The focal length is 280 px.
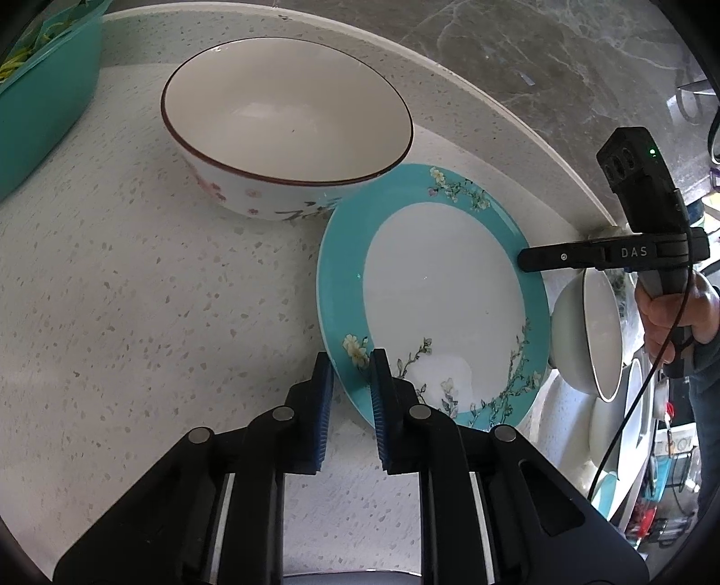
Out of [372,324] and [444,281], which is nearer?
[372,324]

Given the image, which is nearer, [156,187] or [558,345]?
[156,187]

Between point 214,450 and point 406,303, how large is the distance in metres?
0.100

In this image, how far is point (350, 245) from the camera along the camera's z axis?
119 millimetres

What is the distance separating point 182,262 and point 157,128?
3.30 inches

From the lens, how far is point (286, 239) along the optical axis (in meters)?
0.118

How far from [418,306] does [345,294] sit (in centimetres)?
3.8

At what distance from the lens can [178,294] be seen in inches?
3.72

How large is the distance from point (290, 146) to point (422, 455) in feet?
0.440

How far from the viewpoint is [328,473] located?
98 millimetres

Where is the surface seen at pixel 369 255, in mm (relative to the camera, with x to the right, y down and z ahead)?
(8, -16, 125)

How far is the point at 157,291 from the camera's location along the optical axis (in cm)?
9.1

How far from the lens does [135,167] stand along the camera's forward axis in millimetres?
95

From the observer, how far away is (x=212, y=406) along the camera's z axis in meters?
0.089

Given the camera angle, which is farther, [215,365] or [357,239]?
[357,239]

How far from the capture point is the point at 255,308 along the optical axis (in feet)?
0.347

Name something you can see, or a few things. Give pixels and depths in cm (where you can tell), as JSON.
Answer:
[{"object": "marble wall", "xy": [540, 54]}, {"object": "big white bowl", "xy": [288, 113], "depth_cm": 12.1}, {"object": "teal-rimmed plate", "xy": [441, 293], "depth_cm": 13.9}, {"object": "teal container", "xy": [41, 104]}, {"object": "speckled white counter", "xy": [135, 293], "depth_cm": 8.7}, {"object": "small white bowl", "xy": [581, 333], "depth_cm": 13.3}]

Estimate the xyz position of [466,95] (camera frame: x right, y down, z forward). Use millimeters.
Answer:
(84, -143, 156)
